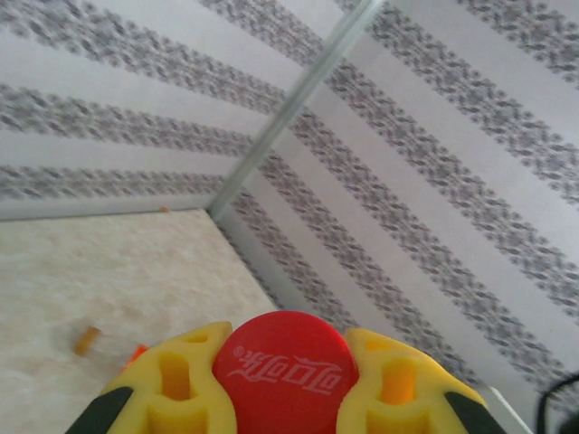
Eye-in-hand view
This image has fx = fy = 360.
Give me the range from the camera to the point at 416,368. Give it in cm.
It's 7.2 cm away.

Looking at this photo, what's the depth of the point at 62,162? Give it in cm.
Roughly 57.8 cm.

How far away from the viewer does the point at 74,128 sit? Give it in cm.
I'd say 54.5 cm.

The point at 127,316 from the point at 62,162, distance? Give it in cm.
Around 27.6 cm.

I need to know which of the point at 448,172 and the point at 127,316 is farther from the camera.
The point at 448,172 is more distant.

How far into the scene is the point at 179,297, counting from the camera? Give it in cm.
Looks like 68.8 cm.

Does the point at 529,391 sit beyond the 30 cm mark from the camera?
yes

